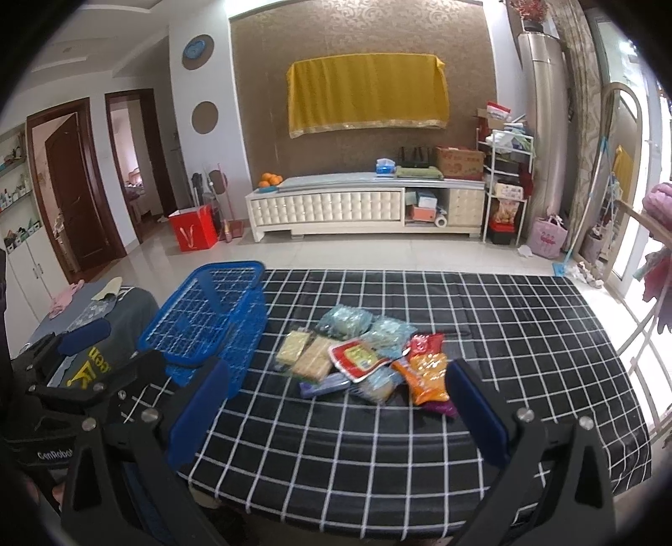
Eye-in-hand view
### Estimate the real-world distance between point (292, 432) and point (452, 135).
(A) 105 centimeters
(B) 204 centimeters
(B)

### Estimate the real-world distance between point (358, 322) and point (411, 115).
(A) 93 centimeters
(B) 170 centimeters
(B)

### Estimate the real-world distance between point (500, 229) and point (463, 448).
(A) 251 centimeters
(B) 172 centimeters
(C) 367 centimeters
(B)

